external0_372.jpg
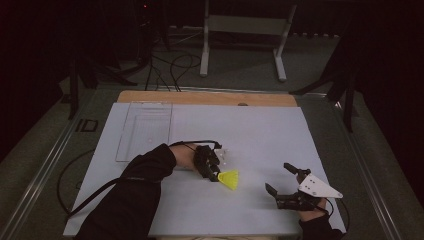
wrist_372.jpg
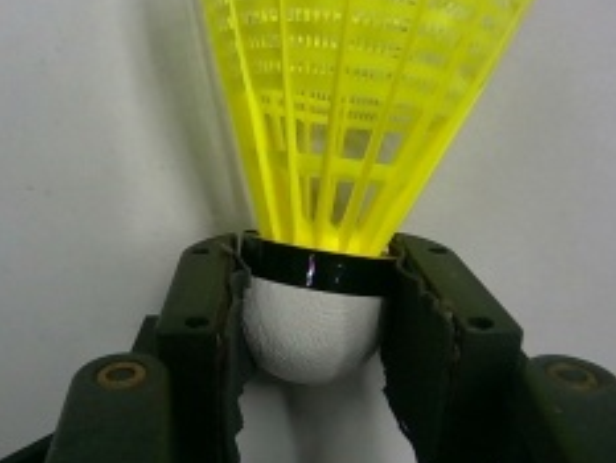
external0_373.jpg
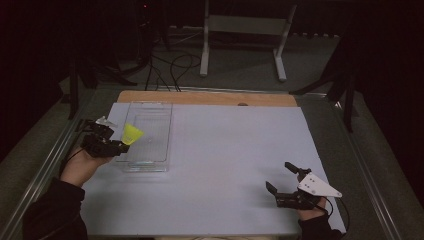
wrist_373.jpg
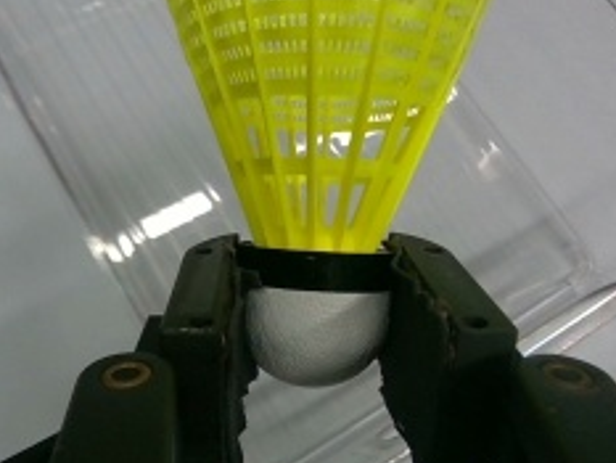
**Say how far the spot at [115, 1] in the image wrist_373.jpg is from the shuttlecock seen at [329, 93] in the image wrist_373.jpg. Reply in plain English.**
About 19.8 cm apart.

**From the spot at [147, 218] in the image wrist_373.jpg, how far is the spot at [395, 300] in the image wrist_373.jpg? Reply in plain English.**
Approximately 14.3 cm.

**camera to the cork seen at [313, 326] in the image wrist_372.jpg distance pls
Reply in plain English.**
About 8.2 cm.

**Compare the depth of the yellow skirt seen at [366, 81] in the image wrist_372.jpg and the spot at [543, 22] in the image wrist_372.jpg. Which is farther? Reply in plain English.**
The spot at [543, 22] in the image wrist_372.jpg is further away.

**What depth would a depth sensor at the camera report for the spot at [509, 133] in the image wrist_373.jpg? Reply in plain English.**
Close to 24.2 cm.

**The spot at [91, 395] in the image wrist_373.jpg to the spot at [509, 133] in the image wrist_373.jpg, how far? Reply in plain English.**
Approximately 21.5 cm.

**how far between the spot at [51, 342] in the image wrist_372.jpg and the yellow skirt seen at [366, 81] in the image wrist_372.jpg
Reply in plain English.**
7.4 cm or so.

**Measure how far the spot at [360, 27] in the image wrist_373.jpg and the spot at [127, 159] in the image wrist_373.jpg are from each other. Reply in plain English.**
Around 16.3 cm.

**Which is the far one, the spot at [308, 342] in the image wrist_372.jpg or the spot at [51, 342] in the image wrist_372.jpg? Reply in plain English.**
Farther: the spot at [51, 342] in the image wrist_372.jpg

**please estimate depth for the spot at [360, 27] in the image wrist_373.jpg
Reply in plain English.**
It's roughly 7.6 cm from the lens.

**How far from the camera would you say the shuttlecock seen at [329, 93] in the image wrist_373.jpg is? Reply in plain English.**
Depth: 8.0 cm.

